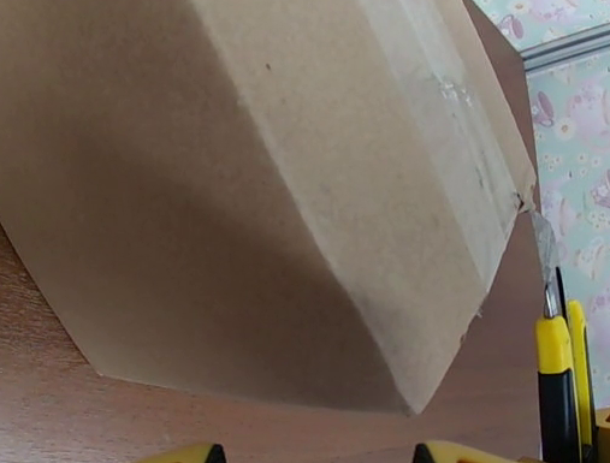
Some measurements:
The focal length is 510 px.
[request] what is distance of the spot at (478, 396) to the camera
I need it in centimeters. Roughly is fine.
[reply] Around 46 cm.
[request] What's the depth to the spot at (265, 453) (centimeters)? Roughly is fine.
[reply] Around 27 cm.
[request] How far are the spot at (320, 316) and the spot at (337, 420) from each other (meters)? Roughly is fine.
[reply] Around 0.24 m.
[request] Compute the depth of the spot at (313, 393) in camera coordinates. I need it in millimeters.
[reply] Around 123 mm.
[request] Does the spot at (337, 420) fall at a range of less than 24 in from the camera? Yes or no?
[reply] Yes.
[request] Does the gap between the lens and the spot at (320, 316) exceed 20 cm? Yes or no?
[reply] No.
